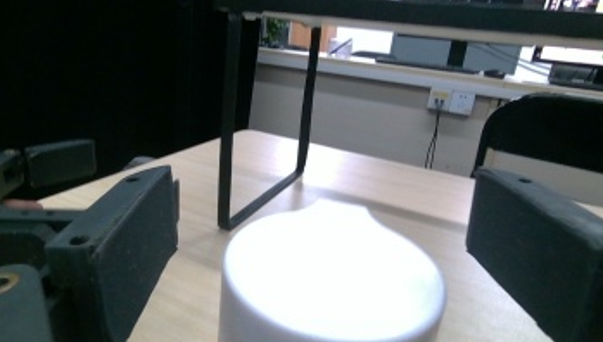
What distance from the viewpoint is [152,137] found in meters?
1.673

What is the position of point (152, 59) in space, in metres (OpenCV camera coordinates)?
(-0.623, -0.468, 1.535)

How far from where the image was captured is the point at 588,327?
0.071 meters

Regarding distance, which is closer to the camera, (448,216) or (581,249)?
(581,249)

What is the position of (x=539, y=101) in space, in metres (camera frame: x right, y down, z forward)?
(0.529, -0.156, 0.844)

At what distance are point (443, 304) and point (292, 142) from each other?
60.0cm

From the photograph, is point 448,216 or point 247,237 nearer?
point 247,237

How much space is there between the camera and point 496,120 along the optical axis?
3.024 ft

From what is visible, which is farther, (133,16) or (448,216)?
(133,16)

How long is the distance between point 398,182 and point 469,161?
1164 mm

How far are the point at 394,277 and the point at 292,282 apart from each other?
1.04 inches

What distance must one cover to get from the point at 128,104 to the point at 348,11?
1.452 metres

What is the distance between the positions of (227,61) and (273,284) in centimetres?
25.9

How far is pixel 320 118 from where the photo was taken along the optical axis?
175.3cm

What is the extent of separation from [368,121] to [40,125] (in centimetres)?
125.9

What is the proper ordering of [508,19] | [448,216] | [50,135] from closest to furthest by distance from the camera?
[508,19] < [448,216] < [50,135]

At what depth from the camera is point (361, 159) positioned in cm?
63.1

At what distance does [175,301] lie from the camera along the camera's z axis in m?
0.265

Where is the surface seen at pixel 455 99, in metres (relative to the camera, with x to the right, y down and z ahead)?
(0.613, -0.287, 1.509)

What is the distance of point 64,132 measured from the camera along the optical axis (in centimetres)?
129.2

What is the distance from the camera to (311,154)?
2.060 ft

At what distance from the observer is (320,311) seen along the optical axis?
82 millimetres

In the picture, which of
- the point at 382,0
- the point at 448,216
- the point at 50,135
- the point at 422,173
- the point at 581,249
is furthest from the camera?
the point at 50,135
